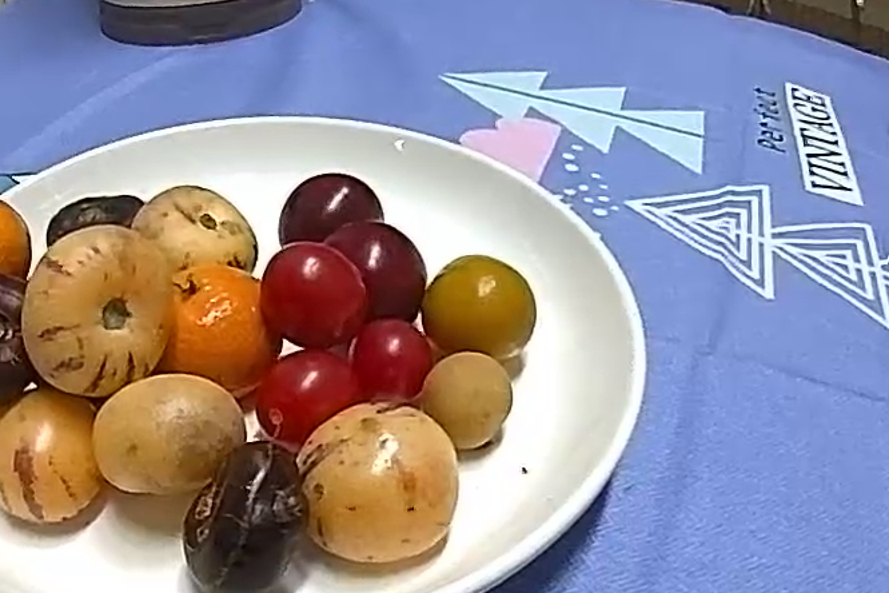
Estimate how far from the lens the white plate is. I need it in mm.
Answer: approx. 211mm
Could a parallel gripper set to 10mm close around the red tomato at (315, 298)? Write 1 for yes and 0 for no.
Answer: 0
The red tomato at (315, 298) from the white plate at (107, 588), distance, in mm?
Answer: approx. 102mm
